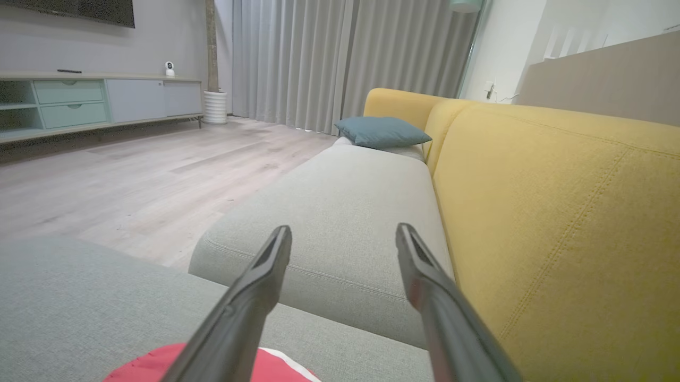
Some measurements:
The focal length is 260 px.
Where along the depth axis is the yellow backrest at (558, 211), counting from the camera? Use a full sentence.
Answer:
In this image, the depth of the yellow backrest at (558, 211) is roughly 13.1 inches.
is the teal pillow at (380, 131) behind the surface at (222, 105) depth-wise
Answer:
No
is the surface at (201, 126) further away than 50 inches from cam
Answer:
Yes
Depth check: which is nearer the camera, the garment at (159, 366) or the surface at (518, 124)? Use a full sentence.
Answer:
Of the surface at (518, 124) and the garment at (159, 366), the one nearer the lens is the garment at (159, 366).
